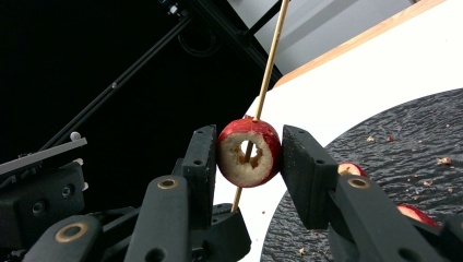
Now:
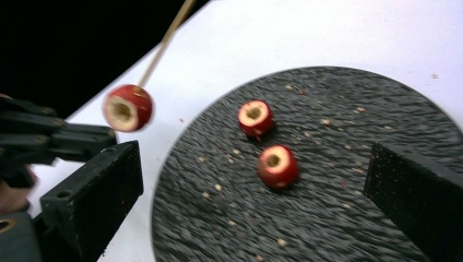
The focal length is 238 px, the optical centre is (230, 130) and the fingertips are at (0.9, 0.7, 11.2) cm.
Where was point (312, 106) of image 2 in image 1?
[413, 149]
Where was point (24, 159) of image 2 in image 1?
out of view
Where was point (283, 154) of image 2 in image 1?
[412, 215]
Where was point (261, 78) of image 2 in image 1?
[334, 141]
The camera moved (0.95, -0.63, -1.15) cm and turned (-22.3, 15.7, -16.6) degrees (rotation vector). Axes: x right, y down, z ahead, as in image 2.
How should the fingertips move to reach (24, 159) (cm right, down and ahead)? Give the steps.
Same point in image 1: out of view, so can't triangulate
Depth ≈ 16.0 cm
Right of the camera ≈ -14.0 cm
Down from the camera ≈ 2.0 cm
Offset = (right, down, depth) - fingertips = (-14.0, 2.0, 16.0) - (0.9, 0.7, 11.2) = (-14.9, 1.3, 4.8) cm
Between the fingers? no
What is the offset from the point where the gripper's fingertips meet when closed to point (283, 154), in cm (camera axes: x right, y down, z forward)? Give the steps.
Same point in image 1: (412, 215)
Lens distortion: small, but the point shifts too little to triangulate reliably
Depth ≈ 16.4 cm
Right of the camera = (x - centre x) · depth / focal length = (283 - 230) · 16.4 / 238 = 3.7 cm
Down from the camera = (y - centre y) · depth / focal length = (154 - 130) · 16.4 / 238 = 1.7 cm
Offset = (right, down, depth) - fingertips = (3.7, 1.7, 16.4) - (0.9, 0.7, 11.2) = (2.8, 1.0, 5.2) cm
Between the fingers? no
